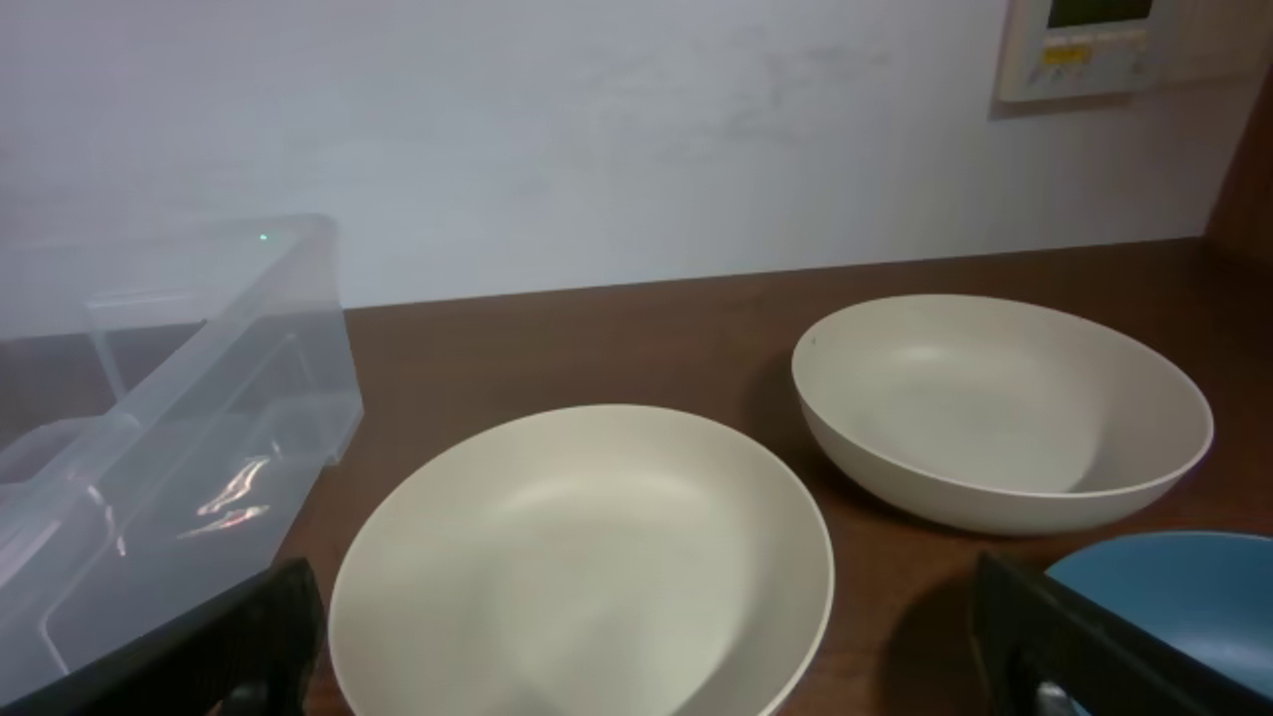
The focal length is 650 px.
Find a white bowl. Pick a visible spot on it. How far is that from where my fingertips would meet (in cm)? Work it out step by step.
Where the fingertips would meet: pixel (629, 593), depth ~ 9.5 cm
White bowl: pixel (589, 575), depth ~ 31.0 cm
Forward = object depth - fingertip depth = 31.0 - 9.5 = 21.5 cm
Right of the fingertips ~ -2.0 cm
Down from the fingertips ~ 7.1 cm
Straight-line distance = sqrt(forward**2 + right**2 + down**2) = sqrt(21.5**2 + (-2.0)**2 + 7.1**2) = 22.7 cm
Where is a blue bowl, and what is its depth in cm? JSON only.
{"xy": [1182, 583], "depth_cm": 24.4}
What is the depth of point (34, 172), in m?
0.56
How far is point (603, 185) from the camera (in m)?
0.58
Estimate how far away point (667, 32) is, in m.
0.53
